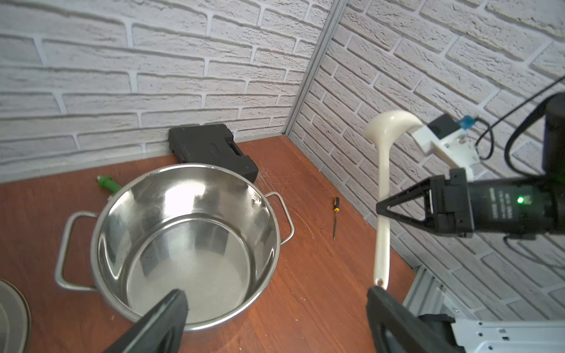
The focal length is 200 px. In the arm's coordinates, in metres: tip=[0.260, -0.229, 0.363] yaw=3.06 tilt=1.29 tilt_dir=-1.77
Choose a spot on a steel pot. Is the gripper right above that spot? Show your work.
Steel pot: at (187, 227)
Going straight down, the gripper lands: below the image
Gap right in the image ≈ -0.089 m
Gap up in the image ≈ 0.218 m
Image right, in the arm's axes = (cos(yaw), sin(yaw)) = (cos(3.06), sin(3.06)) = (-0.997, 0.082)
Image up, in the arm's axes = (-sin(yaw), cos(yaw)) = (-0.082, -0.997)
Move = gap right × image right + gap up × image up = -0.089 × (-0.997, 0.082) + 0.218 × (-0.082, -0.997) = (0.071, -0.225) m
Target = tip + move = (0.260, -0.229) + (0.071, -0.225) = (0.331, -0.454) m
Distance to move = √(0.071² + (-0.225)²) = 0.236 m
Lined up (within 0.02 m)? 0.236 ≥ 0.02, so no
